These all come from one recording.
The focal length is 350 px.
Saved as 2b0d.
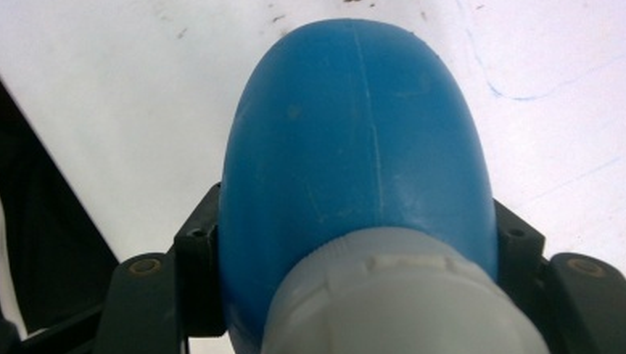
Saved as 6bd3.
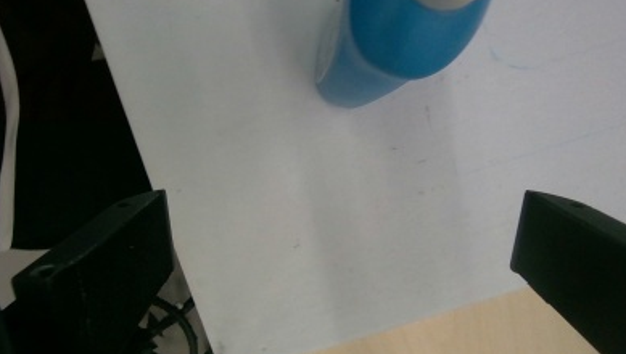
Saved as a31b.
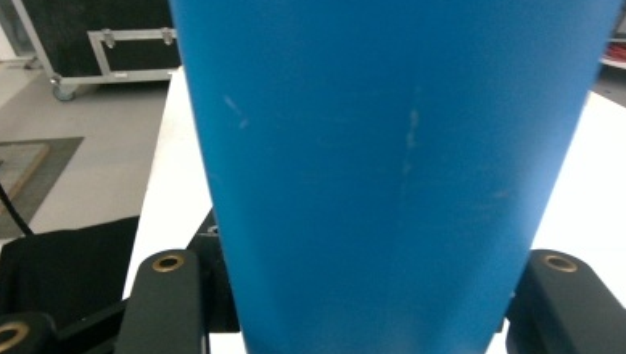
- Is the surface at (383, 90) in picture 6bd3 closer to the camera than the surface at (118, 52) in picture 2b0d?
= yes
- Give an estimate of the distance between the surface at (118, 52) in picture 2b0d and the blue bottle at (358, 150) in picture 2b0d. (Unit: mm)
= 225
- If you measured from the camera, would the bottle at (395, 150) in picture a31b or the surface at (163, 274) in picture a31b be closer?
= bottle at (395, 150) in picture a31b
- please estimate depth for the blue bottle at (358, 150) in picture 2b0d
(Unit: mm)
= 71
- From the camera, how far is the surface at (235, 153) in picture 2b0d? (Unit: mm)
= 80
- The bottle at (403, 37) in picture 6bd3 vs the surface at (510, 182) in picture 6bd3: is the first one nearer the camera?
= yes
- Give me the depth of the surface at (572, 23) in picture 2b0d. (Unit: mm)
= 245
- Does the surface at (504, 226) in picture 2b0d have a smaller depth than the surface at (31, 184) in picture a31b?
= yes
